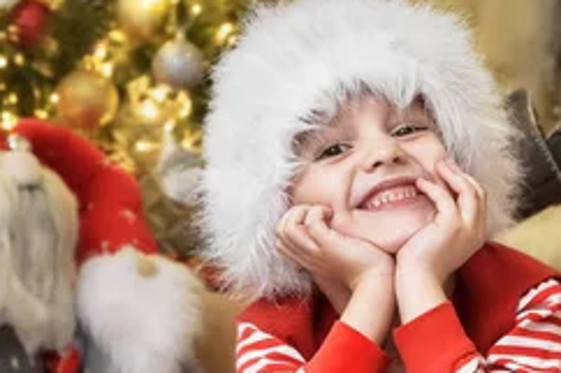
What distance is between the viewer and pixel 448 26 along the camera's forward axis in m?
2.25

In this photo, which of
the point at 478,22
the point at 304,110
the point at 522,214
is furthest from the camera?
the point at 478,22

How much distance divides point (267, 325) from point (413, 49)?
0.31m

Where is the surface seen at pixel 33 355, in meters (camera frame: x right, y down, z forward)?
(-0.36, 0.24, 3.18)

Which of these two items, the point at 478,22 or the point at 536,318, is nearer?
the point at 536,318

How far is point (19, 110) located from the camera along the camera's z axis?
393 cm

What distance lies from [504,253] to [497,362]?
0.47ft

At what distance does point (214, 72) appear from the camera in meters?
2.29

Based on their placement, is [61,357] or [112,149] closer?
[61,357]

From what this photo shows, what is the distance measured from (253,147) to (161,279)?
1038 millimetres

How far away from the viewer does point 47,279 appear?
10.4ft

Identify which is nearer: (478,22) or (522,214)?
(522,214)

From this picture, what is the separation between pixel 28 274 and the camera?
3153mm

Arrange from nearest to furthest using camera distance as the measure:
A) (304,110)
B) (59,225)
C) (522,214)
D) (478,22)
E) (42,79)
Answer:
(304,110) → (522,214) → (59,225) → (42,79) → (478,22)

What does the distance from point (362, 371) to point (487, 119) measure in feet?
1.11

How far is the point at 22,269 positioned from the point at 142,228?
242 mm

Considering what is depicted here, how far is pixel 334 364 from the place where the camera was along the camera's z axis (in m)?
2.04

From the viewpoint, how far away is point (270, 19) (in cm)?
226

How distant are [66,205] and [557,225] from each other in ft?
2.41

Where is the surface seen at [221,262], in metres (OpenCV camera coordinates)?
(-0.06, 0.08, 2.27)

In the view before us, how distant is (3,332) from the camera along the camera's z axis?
3170 millimetres

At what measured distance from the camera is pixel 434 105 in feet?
7.19

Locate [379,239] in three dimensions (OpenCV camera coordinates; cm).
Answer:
(9, 5, 212)
